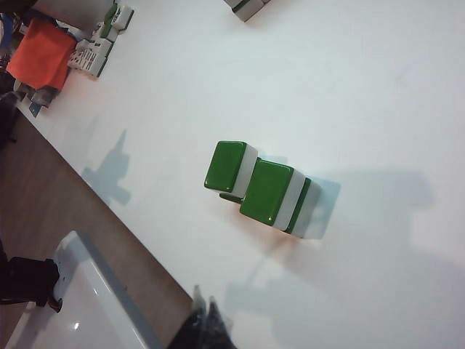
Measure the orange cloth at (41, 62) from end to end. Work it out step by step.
Physical span ≈ 15.8 cm
Endpoints: (30, 85), (60, 29)
Span in the image = √((60 - 30)² + (85 - 29)²) = 64 px
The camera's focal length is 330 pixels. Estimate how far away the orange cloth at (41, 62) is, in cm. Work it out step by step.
Distance from the camera = focal length × physical span / span in the image = 330 × 15.8 / 64 = 81.5 cm
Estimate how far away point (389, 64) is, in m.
0.251
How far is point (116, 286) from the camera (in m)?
0.423
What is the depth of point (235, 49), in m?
0.393
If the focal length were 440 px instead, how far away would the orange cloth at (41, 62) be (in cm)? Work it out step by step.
Distance from the camera = focal length × physical span / span in the image = 440 × 15.8 / 64 = 108.6 cm
